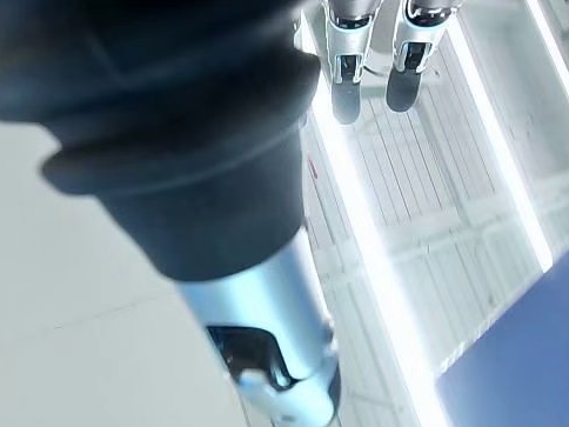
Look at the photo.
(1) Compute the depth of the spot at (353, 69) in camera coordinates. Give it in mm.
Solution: 173 millimetres
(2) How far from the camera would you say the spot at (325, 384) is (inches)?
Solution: 3.5 inches
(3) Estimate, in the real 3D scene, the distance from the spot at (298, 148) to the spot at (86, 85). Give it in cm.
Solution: 3.6 centimetres
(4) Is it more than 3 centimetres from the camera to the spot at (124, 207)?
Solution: yes
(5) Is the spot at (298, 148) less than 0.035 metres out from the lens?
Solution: no
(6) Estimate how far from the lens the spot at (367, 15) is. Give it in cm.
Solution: 13.8 centimetres
